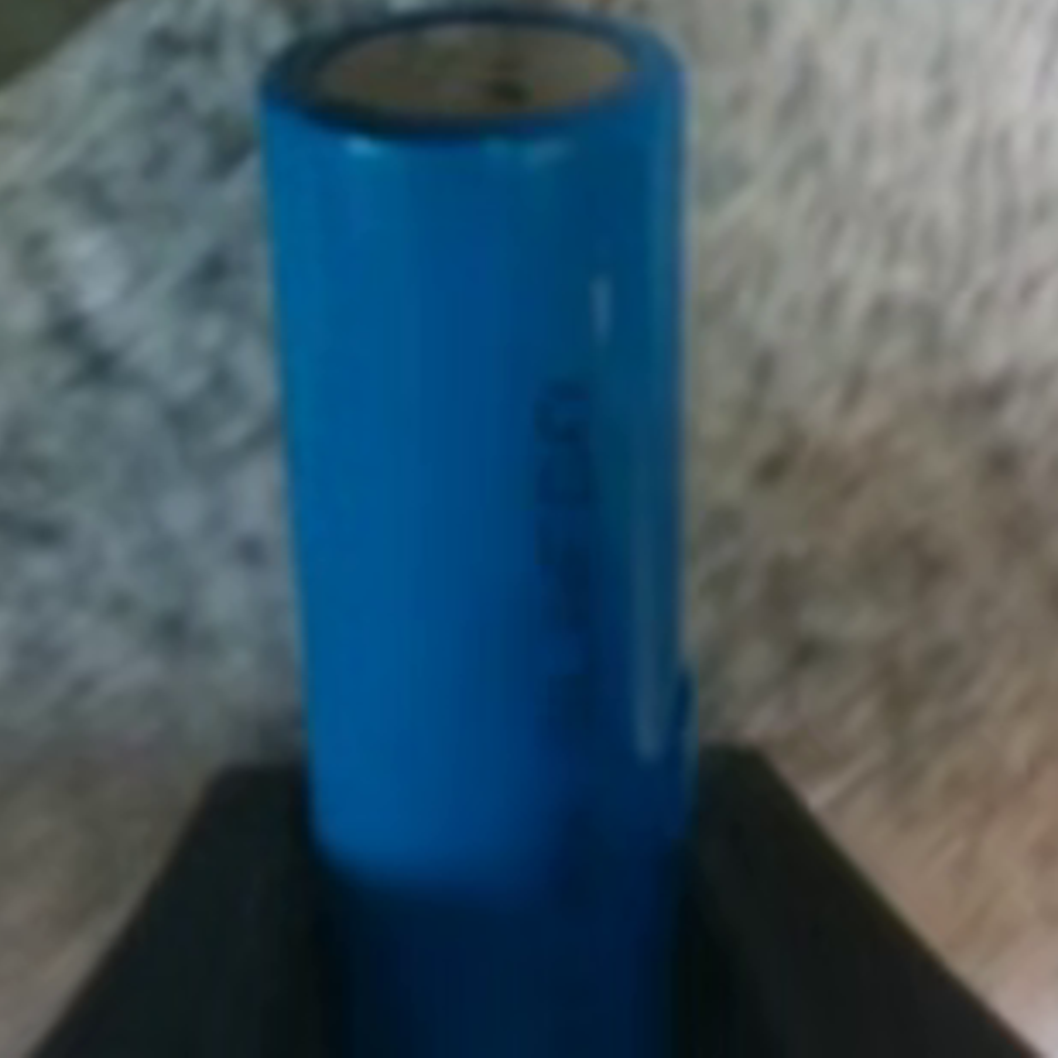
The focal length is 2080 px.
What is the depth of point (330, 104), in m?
0.07
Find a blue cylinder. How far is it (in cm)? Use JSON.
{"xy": [474, 166], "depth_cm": 6.6}
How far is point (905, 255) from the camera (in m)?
0.10
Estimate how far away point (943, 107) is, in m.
0.10
